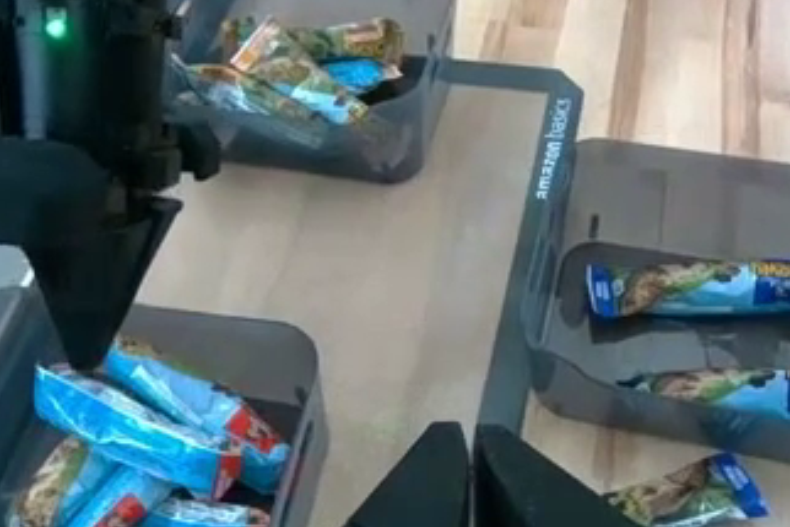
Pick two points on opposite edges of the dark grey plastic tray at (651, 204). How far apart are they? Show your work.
Physical span ≈ 15.5 cm
Edges: (732, 450), (769, 163)
Apparent span = √((769 − 732)² + (450 − 163)²) = 289 px
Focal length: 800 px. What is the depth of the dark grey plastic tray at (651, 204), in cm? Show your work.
Depth = focal length × physical span ÷ apparent span = 800 × 15.5 ÷ 289 = 42.9 cm
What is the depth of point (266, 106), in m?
0.521
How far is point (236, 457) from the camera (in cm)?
39.1
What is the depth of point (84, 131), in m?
0.279
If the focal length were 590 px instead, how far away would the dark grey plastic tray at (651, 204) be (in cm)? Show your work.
Depth = focal length × physical span ÷ apparent span = 590 × 15.5 ÷ 289 = 31.6 cm
